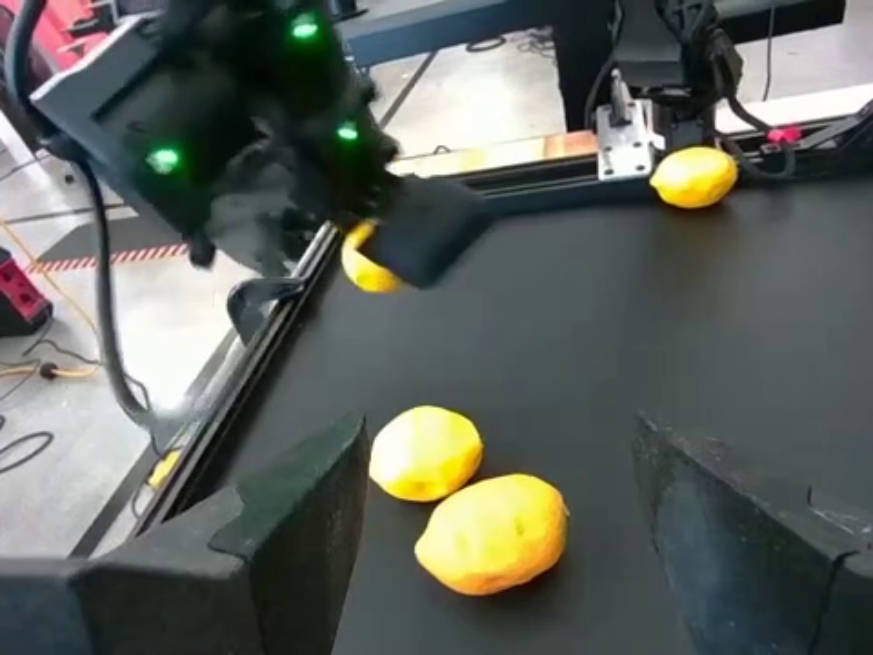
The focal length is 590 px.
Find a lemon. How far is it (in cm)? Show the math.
Pixel: (692, 181)
Edge pixels: (669, 202), (720, 151)
Size in the image = sqrt((720 - 669)^2 + (202 - 151)^2) = 72 px
Actual size: about 6.0 cm
Distance = focal length * actual size / size in the image = 590 * 6.0 / 72 = 49.2 cm
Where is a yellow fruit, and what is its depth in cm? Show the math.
Pixel: (490, 544)
Edge pixels: (417, 559), (566, 512)
Size in the image = sqrt((566 - 417)^2 + (559 - 512)^2) = 156 px
Actual size: about 7.9 cm
Distance = focal length * actual size / size in the image = 590 * 7.9 / 156 = 29.9 cm
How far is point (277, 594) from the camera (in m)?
0.064
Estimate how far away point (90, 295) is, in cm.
272.3
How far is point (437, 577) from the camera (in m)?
0.297
